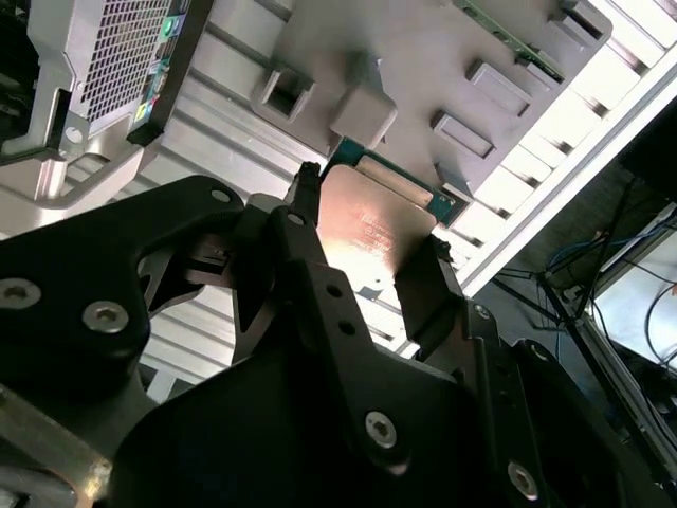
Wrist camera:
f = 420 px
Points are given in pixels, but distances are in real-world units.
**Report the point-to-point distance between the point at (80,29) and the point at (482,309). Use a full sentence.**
The segment joining the point at (80,29) and the point at (482,309) has a length of 21.2cm.

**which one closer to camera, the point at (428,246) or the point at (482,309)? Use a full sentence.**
Between the point at (428,246) and the point at (482,309), the one that comes first in depth is the point at (482,309).

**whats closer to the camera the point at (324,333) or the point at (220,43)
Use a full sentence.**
Between the point at (324,333) and the point at (220,43), the one more in the foreground is the point at (324,333).

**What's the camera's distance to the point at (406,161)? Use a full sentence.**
Relative to the camera, the point at (406,161) sits at a depth of 38.2cm.

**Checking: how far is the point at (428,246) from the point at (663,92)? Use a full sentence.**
From the point at (428,246) to the point at (663,92) it is 33.8cm.

